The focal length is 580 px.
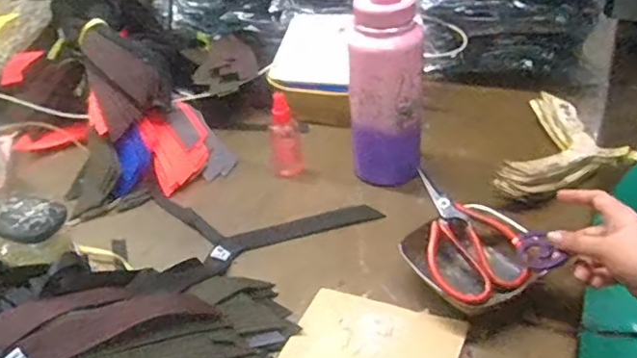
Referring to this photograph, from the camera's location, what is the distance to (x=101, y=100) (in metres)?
0.798

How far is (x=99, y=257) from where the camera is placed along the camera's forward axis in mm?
691

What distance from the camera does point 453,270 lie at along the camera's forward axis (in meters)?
0.637

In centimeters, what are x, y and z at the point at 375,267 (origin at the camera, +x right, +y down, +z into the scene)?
(6.4, 10.0, 65.6)

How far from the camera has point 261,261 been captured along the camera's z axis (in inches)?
26.79

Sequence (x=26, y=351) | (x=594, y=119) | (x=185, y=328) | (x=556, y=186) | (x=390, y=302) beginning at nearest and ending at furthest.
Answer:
(x=26, y=351) < (x=185, y=328) < (x=390, y=302) < (x=556, y=186) < (x=594, y=119)

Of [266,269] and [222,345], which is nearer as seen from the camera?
[222,345]

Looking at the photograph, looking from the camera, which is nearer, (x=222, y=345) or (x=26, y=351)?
(x=26, y=351)

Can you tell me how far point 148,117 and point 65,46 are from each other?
199 millimetres

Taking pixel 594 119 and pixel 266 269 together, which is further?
pixel 594 119

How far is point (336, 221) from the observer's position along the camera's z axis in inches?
28.53

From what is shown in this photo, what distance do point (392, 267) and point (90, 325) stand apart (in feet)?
1.057

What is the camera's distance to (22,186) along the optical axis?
2.853ft

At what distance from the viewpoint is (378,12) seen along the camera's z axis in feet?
2.193

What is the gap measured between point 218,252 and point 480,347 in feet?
1.023

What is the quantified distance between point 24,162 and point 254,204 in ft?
1.297

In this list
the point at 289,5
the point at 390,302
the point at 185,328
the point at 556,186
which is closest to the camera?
the point at 185,328

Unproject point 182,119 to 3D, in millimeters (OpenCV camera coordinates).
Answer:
(-197, -85, 846)

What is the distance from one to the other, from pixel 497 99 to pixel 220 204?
45.0cm

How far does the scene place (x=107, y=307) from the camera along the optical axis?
0.517 m

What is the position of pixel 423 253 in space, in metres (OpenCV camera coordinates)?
(0.114, 0.081, 0.631)

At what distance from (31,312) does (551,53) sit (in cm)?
81.1

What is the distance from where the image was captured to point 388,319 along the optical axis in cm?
58.4
